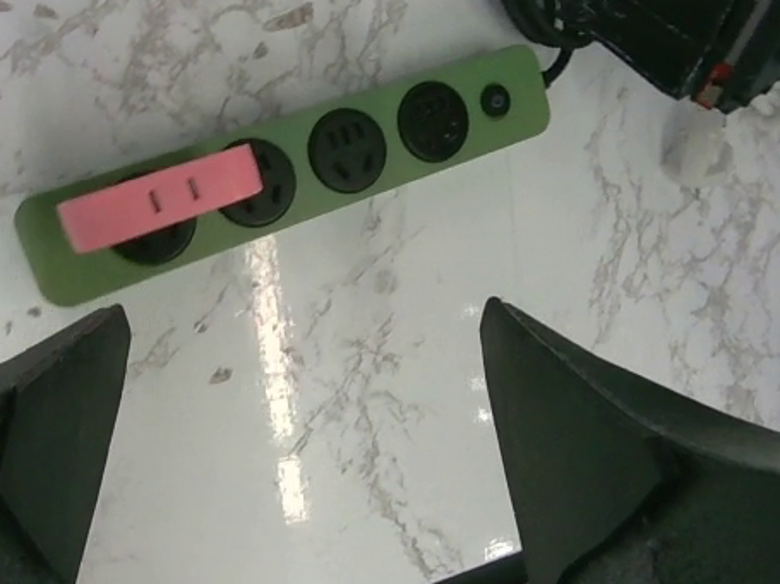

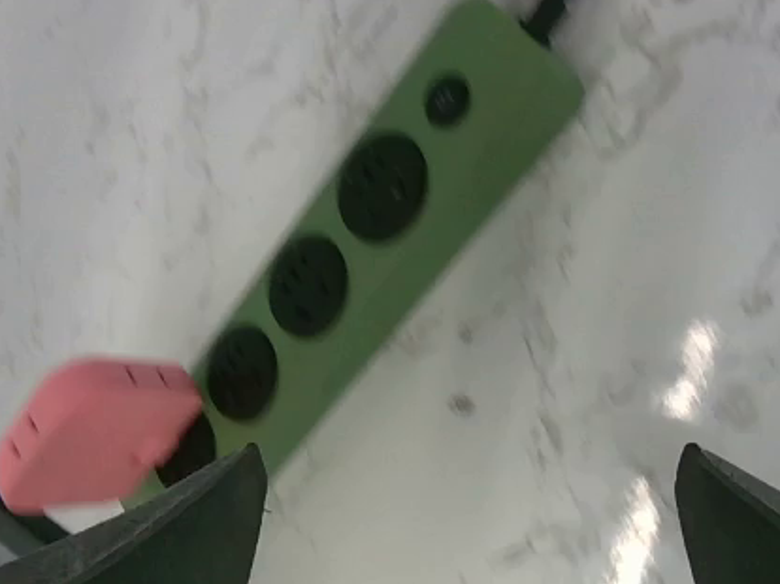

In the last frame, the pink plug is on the left.
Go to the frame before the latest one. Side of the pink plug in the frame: left.
